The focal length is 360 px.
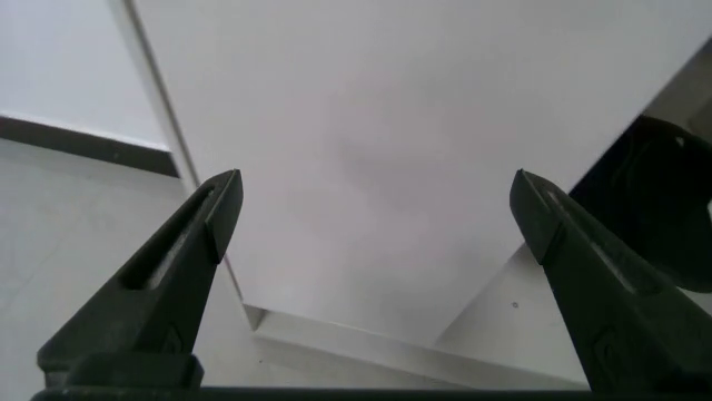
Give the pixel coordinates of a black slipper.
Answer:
(668, 201)

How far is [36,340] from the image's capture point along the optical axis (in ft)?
1.71
